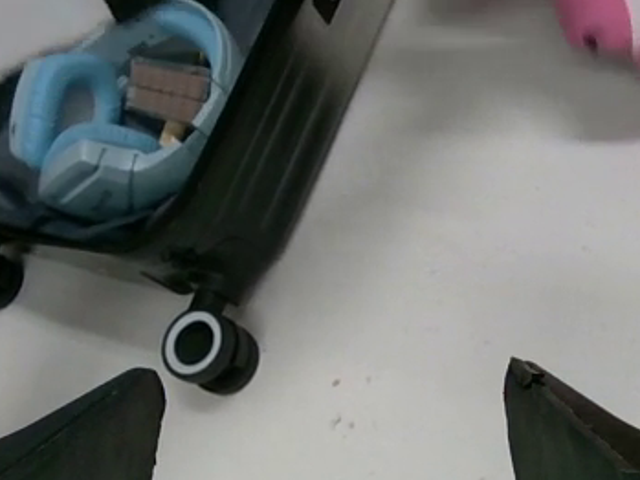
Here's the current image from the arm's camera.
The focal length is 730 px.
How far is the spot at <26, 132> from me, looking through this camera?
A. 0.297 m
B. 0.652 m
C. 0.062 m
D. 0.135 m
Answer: B
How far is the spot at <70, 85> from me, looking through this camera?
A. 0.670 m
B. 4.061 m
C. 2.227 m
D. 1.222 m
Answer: A
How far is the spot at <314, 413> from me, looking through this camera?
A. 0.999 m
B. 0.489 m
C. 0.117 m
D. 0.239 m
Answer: B
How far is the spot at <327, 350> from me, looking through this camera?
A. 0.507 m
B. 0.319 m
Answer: A
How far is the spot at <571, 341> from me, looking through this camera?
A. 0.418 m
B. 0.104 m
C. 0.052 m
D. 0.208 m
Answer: A
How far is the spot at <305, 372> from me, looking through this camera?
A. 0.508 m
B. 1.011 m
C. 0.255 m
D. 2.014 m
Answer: A
